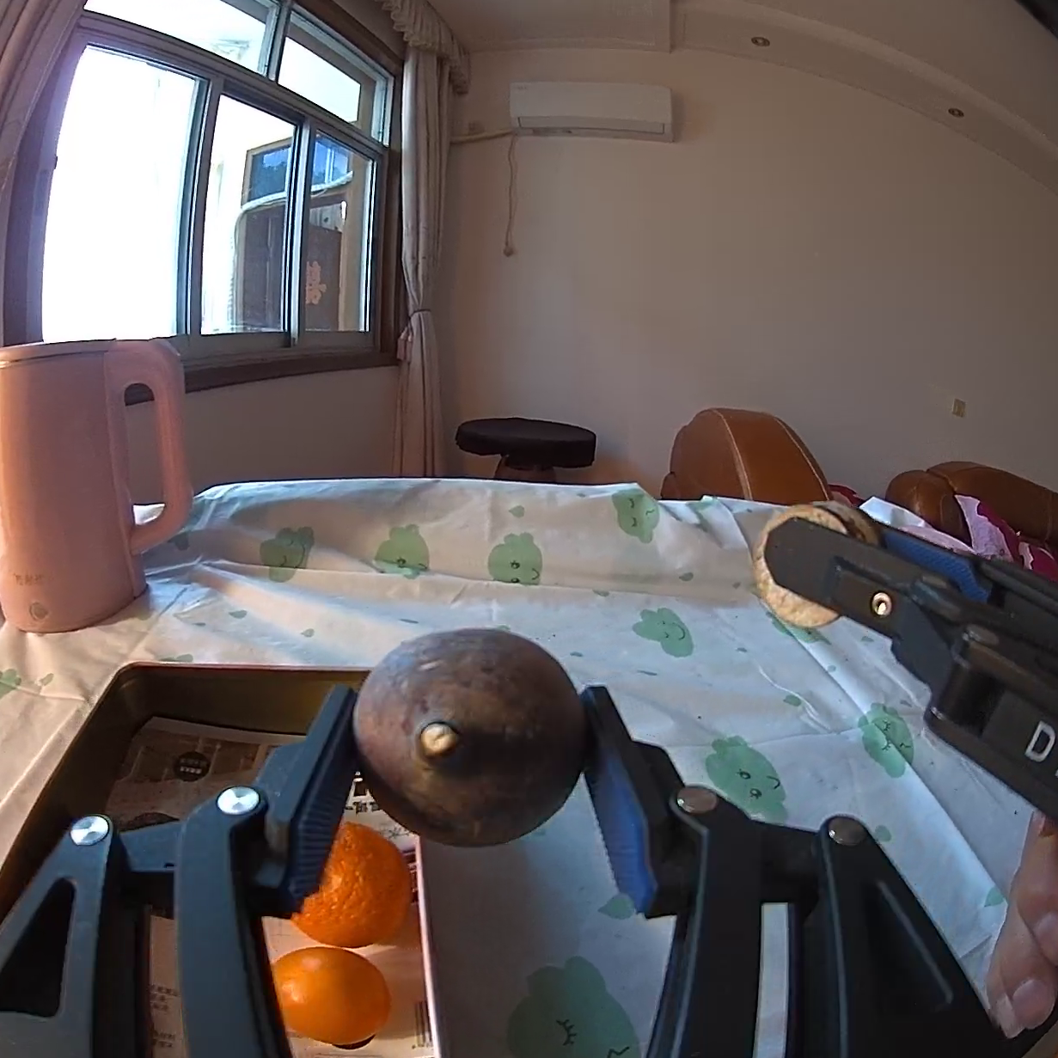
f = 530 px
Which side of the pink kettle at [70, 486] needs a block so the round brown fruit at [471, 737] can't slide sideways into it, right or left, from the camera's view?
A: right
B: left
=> A
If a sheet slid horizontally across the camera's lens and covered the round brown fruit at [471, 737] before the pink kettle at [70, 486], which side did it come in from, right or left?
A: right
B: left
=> A
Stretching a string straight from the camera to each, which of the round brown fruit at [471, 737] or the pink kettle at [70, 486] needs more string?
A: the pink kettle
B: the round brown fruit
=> A
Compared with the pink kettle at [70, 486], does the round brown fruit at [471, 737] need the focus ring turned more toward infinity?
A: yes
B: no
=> B
